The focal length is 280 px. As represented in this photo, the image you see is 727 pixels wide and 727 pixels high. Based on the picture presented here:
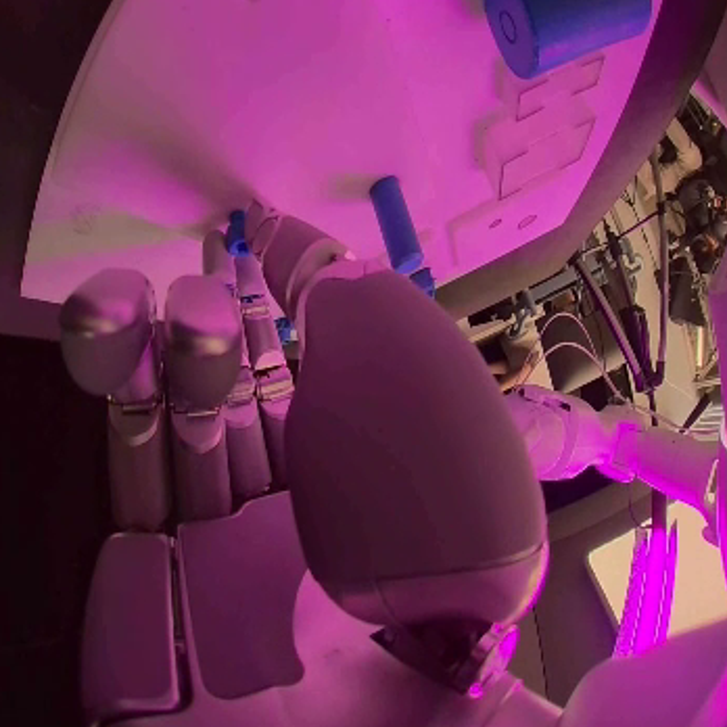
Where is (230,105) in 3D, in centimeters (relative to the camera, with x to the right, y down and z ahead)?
(-4.3, -7.0, 7.1)

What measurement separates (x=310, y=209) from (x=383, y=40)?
3.10 inches

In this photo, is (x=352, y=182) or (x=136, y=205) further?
(x=352, y=182)

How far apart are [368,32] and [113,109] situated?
0.289 feet

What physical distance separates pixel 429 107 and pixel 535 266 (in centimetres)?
49.2

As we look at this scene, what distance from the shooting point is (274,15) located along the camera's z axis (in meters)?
0.052

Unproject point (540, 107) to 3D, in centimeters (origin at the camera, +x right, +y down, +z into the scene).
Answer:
(9.4, -9.7, 10.3)

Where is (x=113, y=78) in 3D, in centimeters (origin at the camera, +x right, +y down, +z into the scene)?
(-7.2, -6.7, 4.2)

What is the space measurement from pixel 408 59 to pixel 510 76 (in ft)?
0.186

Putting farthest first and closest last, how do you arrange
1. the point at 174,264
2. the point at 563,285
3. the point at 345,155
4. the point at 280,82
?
the point at 563,285 → the point at 174,264 → the point at 345,155 → the point at 280,82

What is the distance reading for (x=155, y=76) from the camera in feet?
0.163

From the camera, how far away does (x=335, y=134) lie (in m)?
0.101

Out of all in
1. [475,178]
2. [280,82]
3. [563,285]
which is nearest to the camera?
[280,82]

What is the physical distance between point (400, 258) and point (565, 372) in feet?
5.213

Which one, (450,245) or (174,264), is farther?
(450,245)

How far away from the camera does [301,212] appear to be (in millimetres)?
134

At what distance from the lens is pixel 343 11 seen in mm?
58

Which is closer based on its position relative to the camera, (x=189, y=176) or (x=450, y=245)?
(x=189, y=176)

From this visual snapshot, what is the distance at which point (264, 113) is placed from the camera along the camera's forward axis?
80mm

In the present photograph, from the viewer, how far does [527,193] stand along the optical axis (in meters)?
0.194

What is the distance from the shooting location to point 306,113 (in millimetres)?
87

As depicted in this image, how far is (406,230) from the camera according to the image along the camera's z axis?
12.1cm

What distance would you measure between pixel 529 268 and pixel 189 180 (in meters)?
0.559
